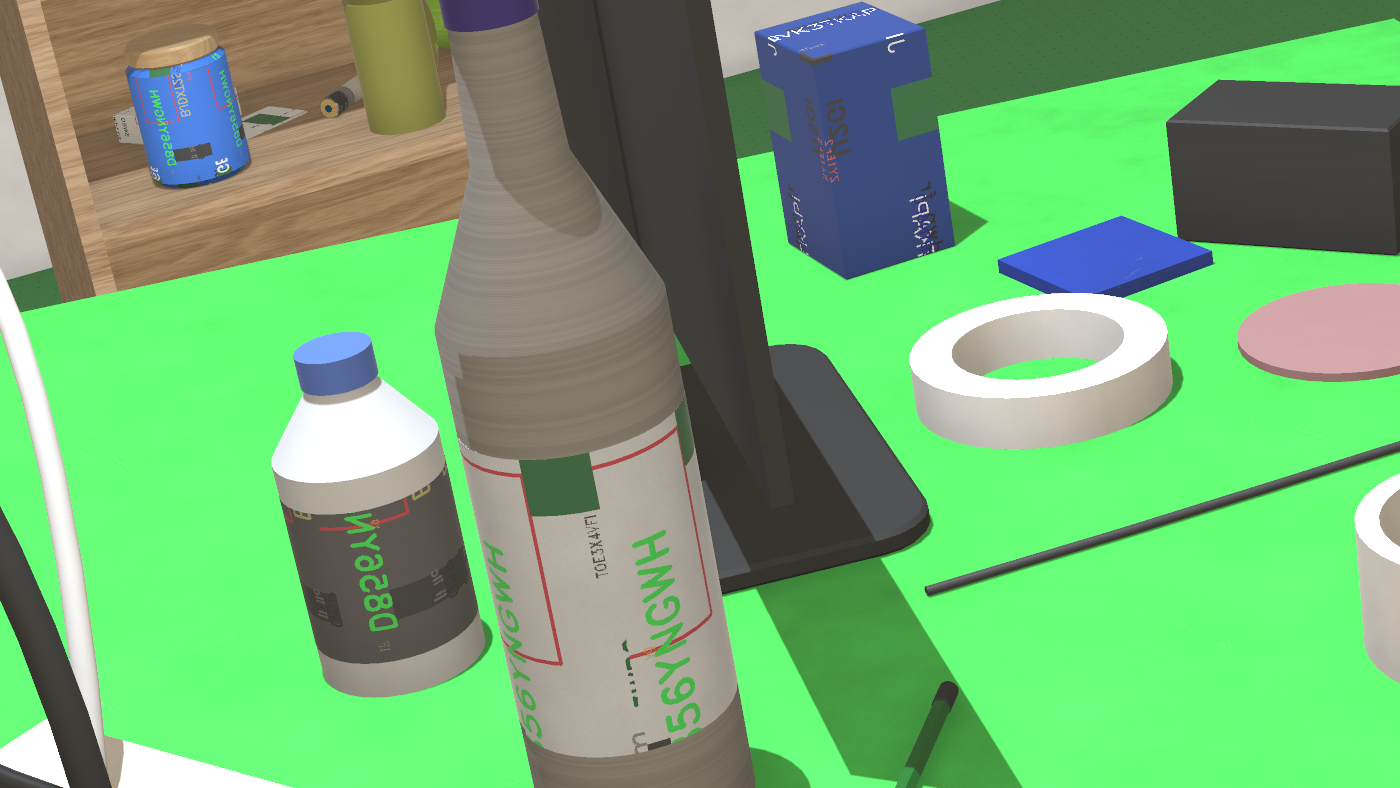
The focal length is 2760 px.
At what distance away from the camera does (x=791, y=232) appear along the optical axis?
1.44m

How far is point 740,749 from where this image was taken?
94.3 centimetres

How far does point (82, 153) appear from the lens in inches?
94.34

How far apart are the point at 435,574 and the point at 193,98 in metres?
1.24

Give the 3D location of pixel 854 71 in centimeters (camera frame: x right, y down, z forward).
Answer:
(7.5, -15.8, 135.0)

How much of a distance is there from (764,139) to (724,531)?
3.06m

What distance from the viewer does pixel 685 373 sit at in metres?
1.28

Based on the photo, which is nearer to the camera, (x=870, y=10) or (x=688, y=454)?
(x=688, y=454)

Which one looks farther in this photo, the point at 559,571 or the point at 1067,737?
the point at 1067,737

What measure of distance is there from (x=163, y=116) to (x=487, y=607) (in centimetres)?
119.7

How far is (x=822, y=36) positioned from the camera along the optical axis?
1372 mm

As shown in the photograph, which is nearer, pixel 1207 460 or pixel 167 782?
pixel 167 782

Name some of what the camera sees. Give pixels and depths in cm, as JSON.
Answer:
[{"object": "box", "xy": [856, 138], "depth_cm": 136.2}, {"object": "block", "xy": [1289, 166], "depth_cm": 130.8}]

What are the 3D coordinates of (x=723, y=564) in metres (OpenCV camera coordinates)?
(0.009, 0.068, 1.097)

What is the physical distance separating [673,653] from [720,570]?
7.38 inches

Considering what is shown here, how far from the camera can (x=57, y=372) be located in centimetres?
145.0

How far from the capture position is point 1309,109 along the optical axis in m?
1.31

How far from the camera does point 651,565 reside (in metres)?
0.89
